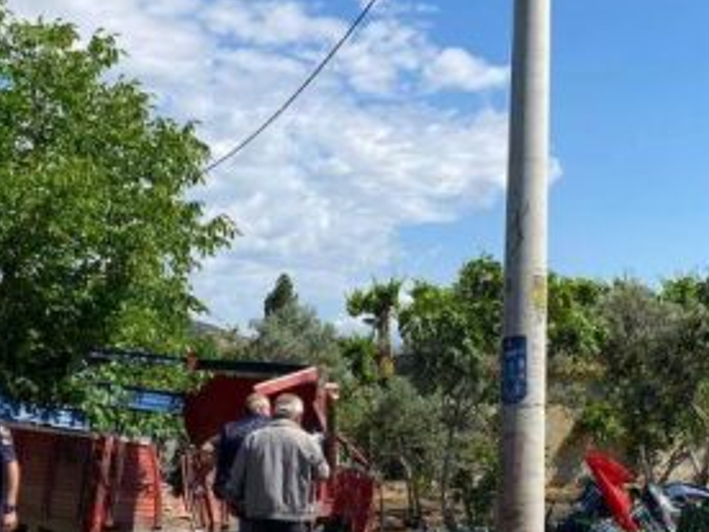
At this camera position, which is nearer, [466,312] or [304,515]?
[304,515]

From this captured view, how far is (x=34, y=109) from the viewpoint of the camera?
15.3 m

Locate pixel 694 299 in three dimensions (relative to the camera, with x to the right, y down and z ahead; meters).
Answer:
(5.81, 0.57, 23.46)

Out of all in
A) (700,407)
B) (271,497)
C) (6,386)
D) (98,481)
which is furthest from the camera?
(700,407)

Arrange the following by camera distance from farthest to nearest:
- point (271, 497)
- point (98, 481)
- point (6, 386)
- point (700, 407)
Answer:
point (700, 407) > point (6, 386) > point (98, 481) > point (271, 497)

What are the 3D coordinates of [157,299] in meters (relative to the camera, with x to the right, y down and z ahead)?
(-2.19, 0.37, 15.47)

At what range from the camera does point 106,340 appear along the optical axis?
14873 mm

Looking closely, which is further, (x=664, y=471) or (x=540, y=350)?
(x=664, y=471)

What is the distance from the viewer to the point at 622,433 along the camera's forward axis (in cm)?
2425

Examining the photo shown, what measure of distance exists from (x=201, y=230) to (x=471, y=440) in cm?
1104

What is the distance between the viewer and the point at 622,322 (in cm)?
2360

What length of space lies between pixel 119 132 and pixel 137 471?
5.02 meters

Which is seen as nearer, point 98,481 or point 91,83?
point 98,481

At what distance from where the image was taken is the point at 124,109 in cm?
1594

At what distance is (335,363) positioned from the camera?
31.2 m

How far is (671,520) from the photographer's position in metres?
14.8

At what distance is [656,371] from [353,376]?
28.2 feet

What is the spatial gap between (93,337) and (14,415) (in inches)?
61.2

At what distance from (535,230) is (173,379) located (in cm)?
562

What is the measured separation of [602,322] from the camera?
23657mm

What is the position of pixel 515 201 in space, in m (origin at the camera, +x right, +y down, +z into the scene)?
(1.39, -0.55, 11.92)

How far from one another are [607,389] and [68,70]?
1231 centimetres

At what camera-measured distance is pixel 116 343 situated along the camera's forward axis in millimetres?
14995
